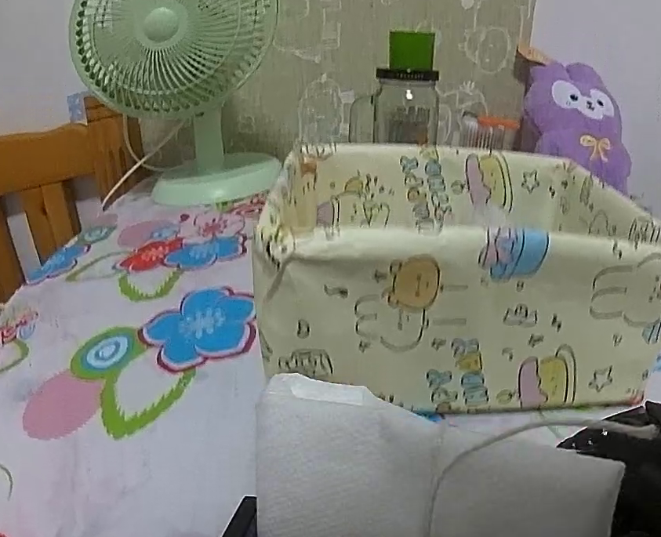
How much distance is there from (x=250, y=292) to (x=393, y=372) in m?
0.166

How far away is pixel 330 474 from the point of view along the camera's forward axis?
85 millimetres

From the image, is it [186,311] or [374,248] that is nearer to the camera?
[374,248]

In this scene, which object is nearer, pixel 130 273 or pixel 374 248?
pixel 374 248

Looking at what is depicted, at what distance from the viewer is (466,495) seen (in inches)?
2.81

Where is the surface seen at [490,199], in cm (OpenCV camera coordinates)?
(10.7, -5.1, 31.8)

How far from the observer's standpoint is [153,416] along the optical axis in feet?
0.770

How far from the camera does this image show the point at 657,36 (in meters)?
0.558

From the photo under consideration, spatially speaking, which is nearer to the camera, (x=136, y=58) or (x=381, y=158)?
(x=381, y=158)

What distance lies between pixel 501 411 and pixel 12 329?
35.4 centimetres

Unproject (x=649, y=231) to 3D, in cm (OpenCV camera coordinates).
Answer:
(15.8, -2.7, 20.7)

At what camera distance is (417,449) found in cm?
7.8

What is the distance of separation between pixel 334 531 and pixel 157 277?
33.1 cm

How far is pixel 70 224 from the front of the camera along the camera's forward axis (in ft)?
2.352

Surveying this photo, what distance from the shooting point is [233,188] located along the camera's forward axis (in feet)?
1.786

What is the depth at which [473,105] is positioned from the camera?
2.126 ft

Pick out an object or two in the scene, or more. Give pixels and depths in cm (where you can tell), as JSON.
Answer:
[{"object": "yellow cartoon fabric box", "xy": [466, 315], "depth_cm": 19.1}, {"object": "green desk fan", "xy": [176, 48], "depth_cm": 42.0}, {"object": "glass jar", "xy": [408, 103]}]
